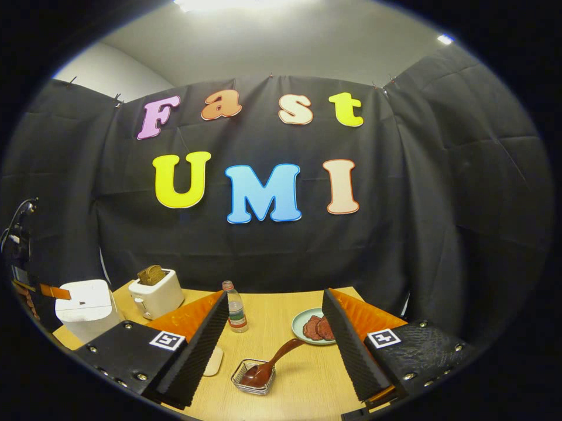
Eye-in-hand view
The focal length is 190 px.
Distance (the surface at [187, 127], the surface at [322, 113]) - 72.8 centimetres
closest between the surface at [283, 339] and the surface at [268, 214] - the surface at [283, 339]
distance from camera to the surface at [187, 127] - 83.3 centimetres
